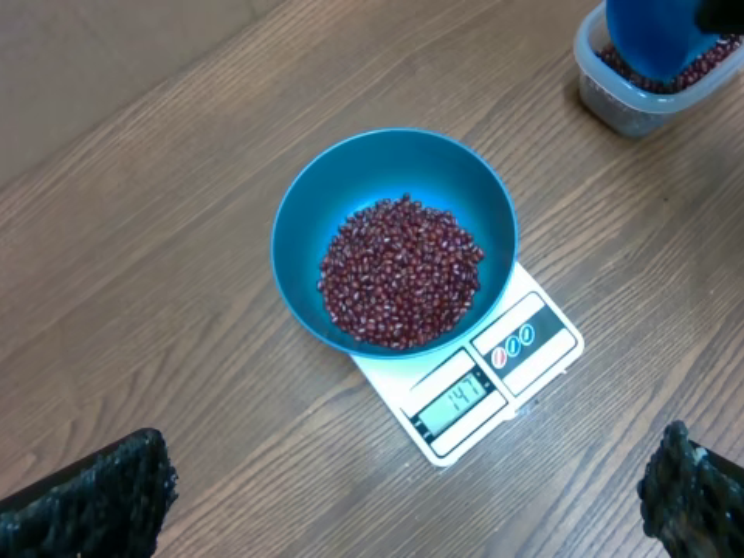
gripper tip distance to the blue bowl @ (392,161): 0.321m.
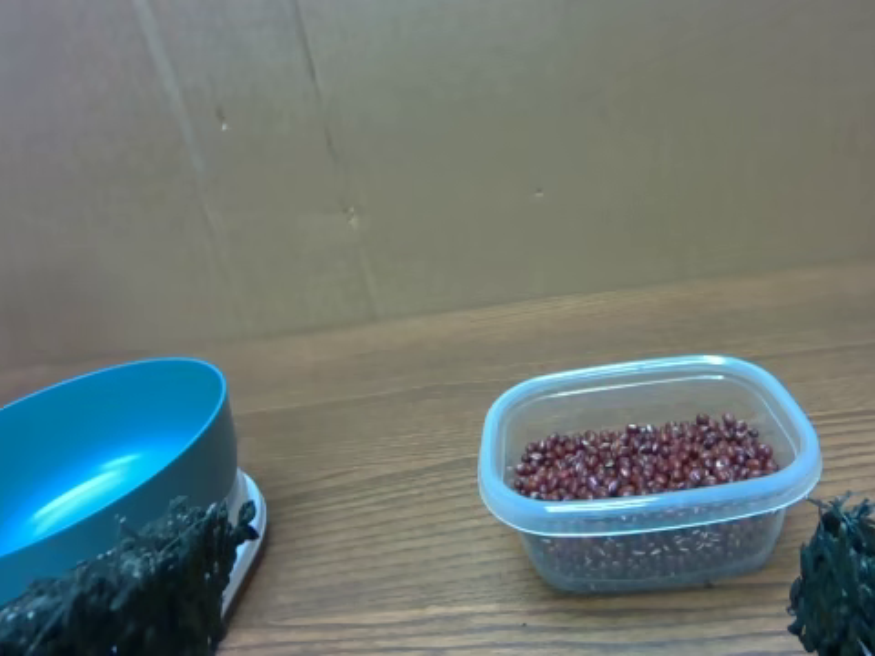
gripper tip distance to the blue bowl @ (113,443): 0.384m.
